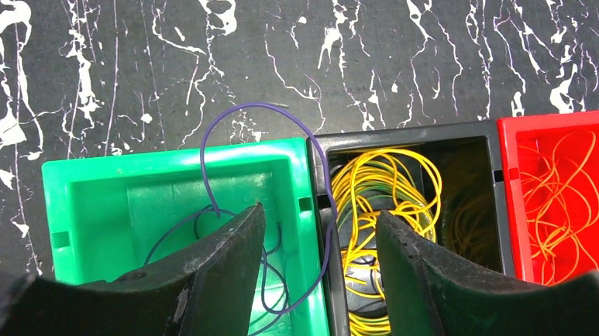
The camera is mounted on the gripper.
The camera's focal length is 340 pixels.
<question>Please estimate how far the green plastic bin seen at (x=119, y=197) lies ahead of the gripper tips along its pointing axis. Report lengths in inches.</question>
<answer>1.5 in</answer>
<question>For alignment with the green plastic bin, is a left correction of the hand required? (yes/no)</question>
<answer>Yes</answer>
